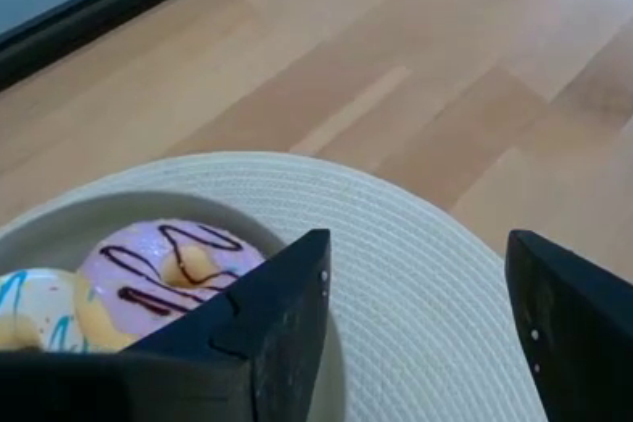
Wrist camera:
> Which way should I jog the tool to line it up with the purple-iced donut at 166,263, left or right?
Left
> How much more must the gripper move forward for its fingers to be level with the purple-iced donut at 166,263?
9.6 cm
